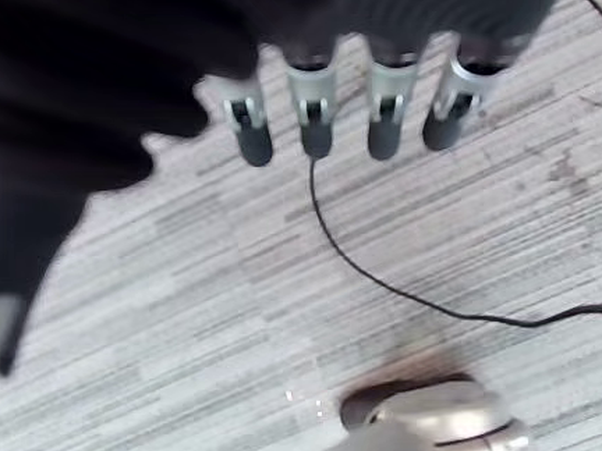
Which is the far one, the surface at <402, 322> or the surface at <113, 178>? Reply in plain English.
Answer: Looking at the surface at <402, 322> and the surface at <113, 178>, the one further back is the surface at <402, 322>.
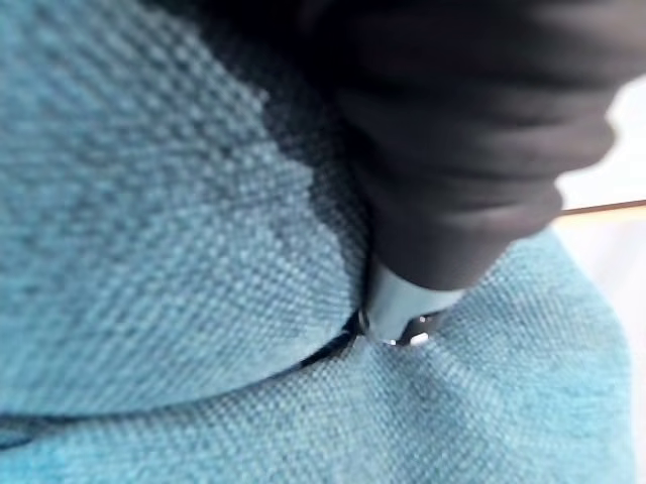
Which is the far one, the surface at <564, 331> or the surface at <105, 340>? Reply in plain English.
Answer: Looking at the surface at <564, 331> and the surface at <105, 340>, the one further back is the surface at <564, 331>.
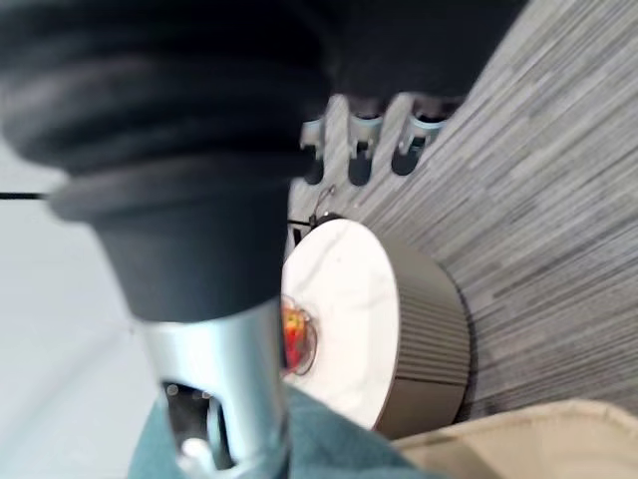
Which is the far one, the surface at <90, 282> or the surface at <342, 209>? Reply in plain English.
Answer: Looking at the surface at <90, 282> and the surface at <342, 209>, the one further back is the surface at <342, 209>.
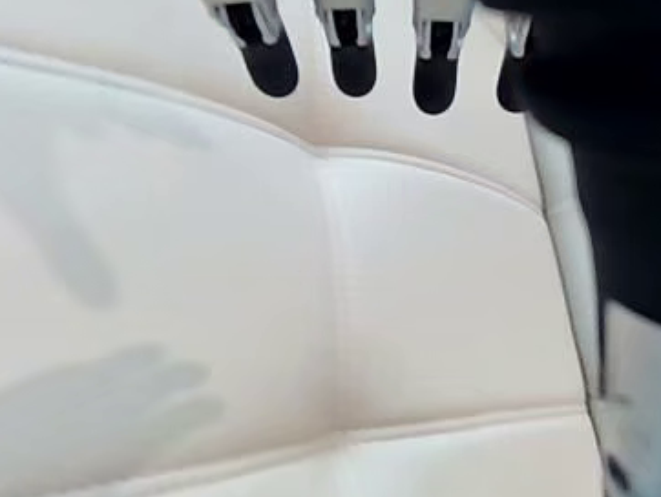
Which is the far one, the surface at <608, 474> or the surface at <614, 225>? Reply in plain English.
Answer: Looking at the surface at <608, 474> and the surface at <614, 225>, the one further back is the surface at <608, 474>.
